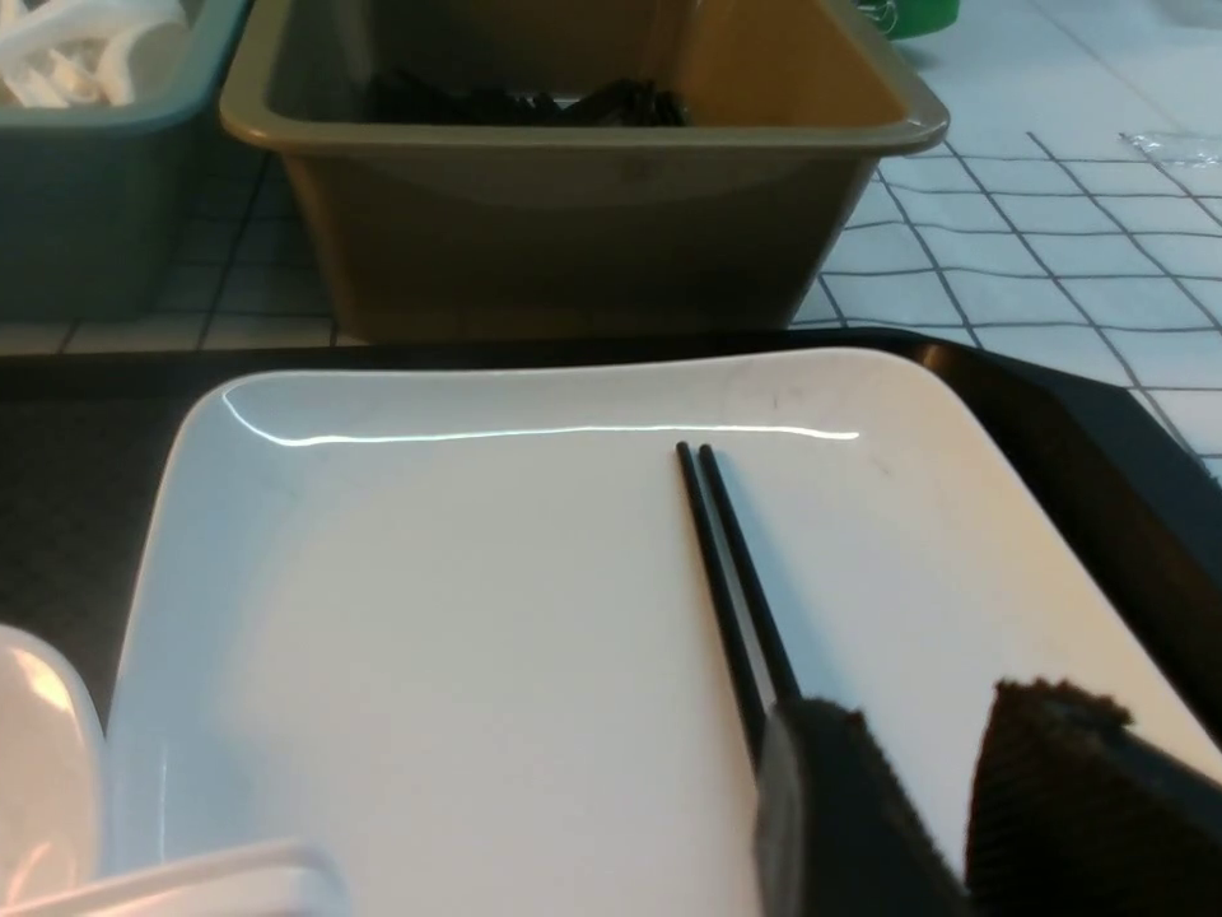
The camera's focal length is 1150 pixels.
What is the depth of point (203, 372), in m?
0.397
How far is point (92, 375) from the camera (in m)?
0.394
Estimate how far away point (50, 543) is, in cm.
33.8
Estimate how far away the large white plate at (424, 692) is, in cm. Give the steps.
Physical size ≈ 25.9 cm
Opposite edges: (122, 660), (1118, 617)
Apparent size = √((1118 − 122)² + (660 − 617)²) = 997 px
Depth = focal length × physical size ÷ apparent size = 1150 × 25.9 ÷ 997 = 29.9 cm
